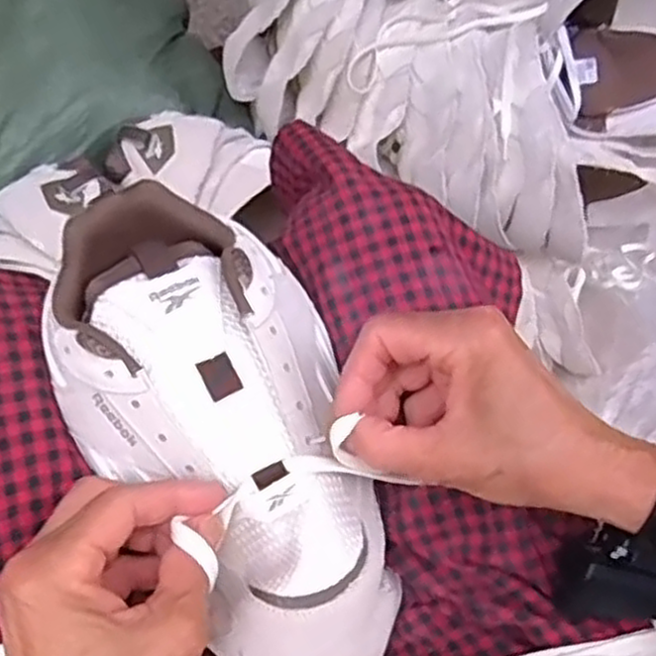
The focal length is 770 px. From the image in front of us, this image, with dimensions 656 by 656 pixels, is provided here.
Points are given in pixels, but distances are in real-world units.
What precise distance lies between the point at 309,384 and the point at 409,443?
62mm

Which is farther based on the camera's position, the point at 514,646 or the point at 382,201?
the point at 382,201

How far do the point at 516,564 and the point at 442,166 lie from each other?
47.1cm

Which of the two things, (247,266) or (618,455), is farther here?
(247,266)

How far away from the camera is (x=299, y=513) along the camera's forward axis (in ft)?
1.112

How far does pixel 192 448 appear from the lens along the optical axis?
347mm

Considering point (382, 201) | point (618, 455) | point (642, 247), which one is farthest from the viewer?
point (642, 247)

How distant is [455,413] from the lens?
32.1cm

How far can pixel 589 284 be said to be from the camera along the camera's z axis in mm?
916

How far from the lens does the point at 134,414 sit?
1.130 feet

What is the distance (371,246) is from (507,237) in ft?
1.277

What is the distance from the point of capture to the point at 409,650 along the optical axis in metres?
0.369

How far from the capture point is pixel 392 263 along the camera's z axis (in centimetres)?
40.5

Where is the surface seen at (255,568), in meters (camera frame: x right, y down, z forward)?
(-0.033, 0.113, 0.345)

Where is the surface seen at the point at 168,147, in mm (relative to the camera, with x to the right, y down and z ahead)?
(-143, -158, 747)

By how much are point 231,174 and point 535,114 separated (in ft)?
0.945

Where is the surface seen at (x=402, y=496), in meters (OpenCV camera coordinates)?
(0.038, 0.086, 0.374)

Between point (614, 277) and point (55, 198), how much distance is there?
0.611 m

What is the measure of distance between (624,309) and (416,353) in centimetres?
65.2

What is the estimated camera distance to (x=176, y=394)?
1.149 feet

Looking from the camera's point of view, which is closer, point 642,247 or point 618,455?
point 618,455

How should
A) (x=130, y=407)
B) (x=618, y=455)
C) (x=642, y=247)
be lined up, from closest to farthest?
(x=618, y=455) → (x=130, y=407) → (x=642, y=247)

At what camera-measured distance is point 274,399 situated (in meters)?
0.354
